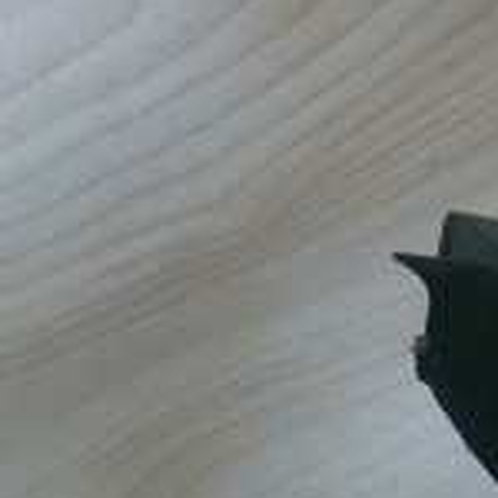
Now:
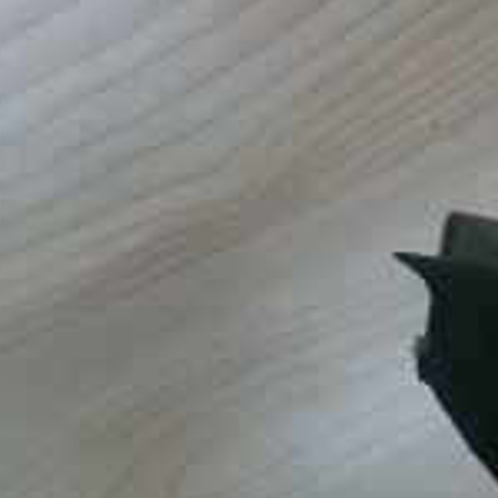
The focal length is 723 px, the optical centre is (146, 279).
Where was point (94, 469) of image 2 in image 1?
[104, 486]
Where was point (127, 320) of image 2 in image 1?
[138, 344]
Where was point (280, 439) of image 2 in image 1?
[283, 461]
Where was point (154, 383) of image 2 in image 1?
[162, 404]
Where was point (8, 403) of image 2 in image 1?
[24, 421]
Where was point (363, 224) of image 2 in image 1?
[363, 255]
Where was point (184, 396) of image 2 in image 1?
[191, 418]
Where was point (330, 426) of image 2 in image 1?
[331, 448]
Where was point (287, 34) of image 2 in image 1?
[290, 77]
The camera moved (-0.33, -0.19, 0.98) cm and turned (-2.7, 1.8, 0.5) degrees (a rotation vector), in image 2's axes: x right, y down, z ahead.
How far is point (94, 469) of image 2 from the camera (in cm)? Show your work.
Match in image 1: (104, 486)
Lens distortion: small
With the camera's turn undone = (104, 486) rotated by (2.7, -1.8, -0.5) degrees = (83, 450)
Shift in y = 450 - 469 = -19 px
Pixels from centre = 450 - 279 = 171 px
Depth = (focal length · move down - pixels from centre · move ahead) / shift = (723 · (-0.19) - 171 · 0.98) / (-19) = (-137.37 - 167.58) / (-19) = -304.95 / (-19) = 16.1 cm
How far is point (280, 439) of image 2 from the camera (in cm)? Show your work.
Match in image 1: (283, 461)
Lens distortion: small
With the camera's turn undone = (283, 461) rotated by (2.7, -1.8, -0.5) degrees = (260, 423)
Shift in x = 260 - 280 = -20 px
Pixels from centre = 260 - 146 = 114 px
Depth = (focal length · move right - pixels from centre · move ahead) / shift = (723 · (-0.33) - 114 · 0.98) / (-20) = (-238.59 - 111.72) / (-20) = -350.31 / (-20) = 17.5 cm
